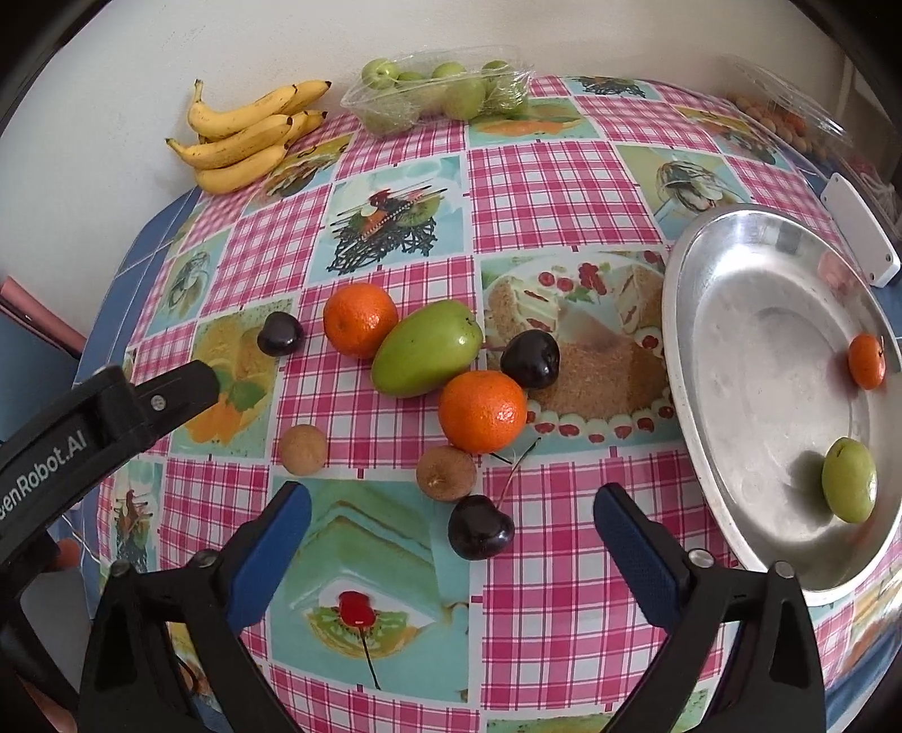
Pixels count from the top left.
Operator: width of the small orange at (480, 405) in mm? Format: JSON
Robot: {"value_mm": 36}
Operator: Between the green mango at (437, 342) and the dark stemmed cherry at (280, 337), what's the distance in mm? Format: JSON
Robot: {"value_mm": 107}
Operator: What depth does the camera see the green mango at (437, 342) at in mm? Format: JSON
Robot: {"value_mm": 151}
